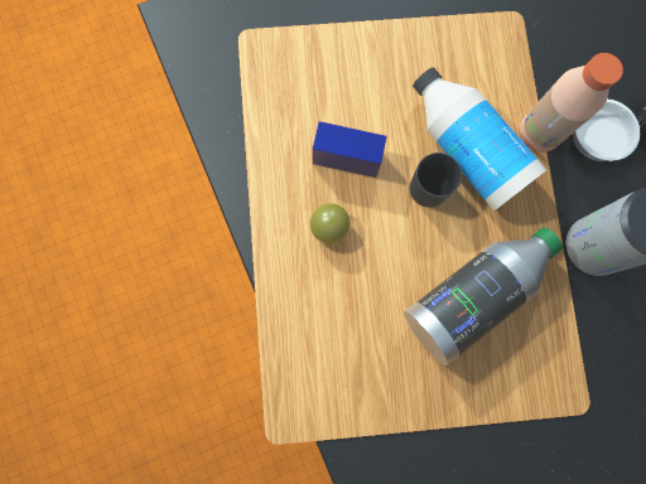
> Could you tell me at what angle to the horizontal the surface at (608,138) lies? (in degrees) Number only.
0
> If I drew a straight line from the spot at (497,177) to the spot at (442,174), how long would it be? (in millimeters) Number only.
70
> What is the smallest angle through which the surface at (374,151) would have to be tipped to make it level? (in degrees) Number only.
0
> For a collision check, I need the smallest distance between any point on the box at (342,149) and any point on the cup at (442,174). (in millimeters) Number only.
36
